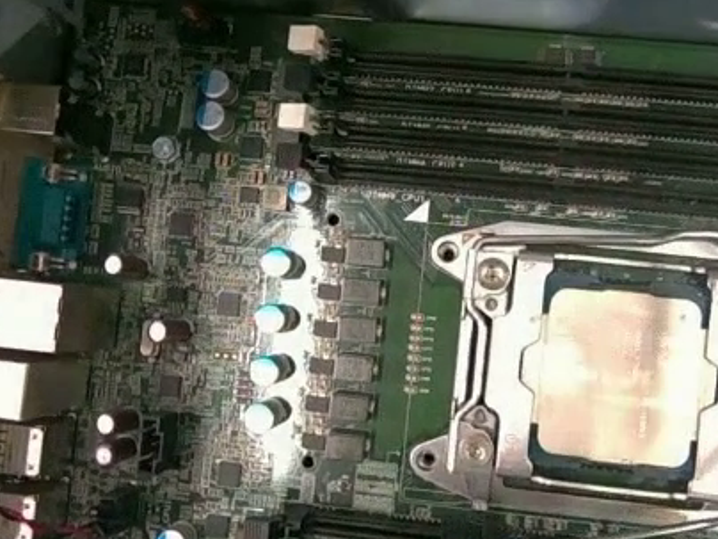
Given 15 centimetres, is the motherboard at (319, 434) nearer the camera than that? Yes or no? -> no
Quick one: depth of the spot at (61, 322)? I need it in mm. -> 181 millimetres or so.
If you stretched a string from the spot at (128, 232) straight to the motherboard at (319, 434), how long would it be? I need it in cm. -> Roughly 7.9 centimetres.
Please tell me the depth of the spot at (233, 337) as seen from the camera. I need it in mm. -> Looks like 201 millimetres.
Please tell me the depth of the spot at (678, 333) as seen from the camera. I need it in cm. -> Roughly 17.2 centimetres from the viewpoint.
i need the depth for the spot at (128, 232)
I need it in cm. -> Estimated at 20.9 centimetres.
